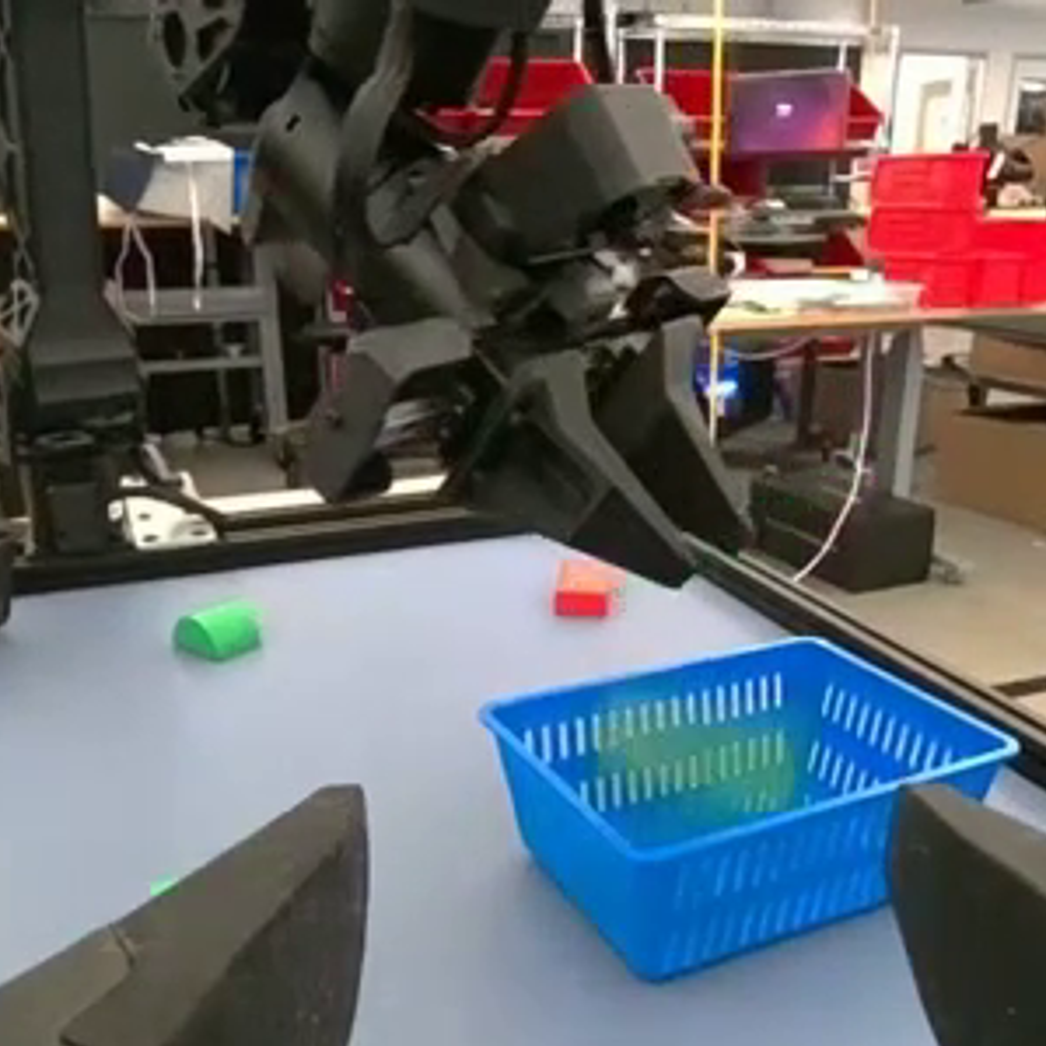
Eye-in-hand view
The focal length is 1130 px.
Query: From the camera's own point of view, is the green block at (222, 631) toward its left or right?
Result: left
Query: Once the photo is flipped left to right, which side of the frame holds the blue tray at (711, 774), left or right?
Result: left
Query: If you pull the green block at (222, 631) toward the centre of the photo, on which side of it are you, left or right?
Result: right
